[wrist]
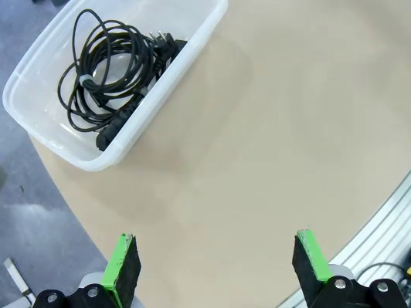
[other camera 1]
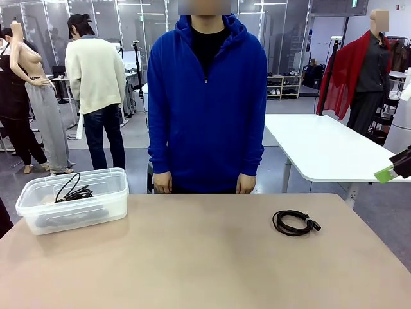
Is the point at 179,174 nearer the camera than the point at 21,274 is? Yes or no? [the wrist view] yes
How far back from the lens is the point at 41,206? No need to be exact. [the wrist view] 1.27 m
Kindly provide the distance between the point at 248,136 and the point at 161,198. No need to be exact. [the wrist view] 0.17 m
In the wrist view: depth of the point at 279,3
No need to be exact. 0.50 m
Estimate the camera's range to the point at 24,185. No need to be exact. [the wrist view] 1.28 m
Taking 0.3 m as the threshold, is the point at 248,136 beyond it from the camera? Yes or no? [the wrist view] yes
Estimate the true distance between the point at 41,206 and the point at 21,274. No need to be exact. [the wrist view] 0.42 m
